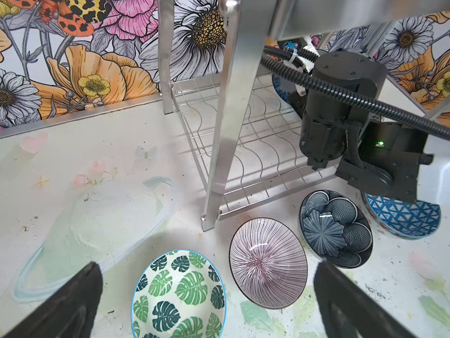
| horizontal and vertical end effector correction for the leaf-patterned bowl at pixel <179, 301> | Left by 0.042 metres; down by 0.243 metres. |
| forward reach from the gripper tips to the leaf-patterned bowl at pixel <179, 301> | 0.137 metres. |
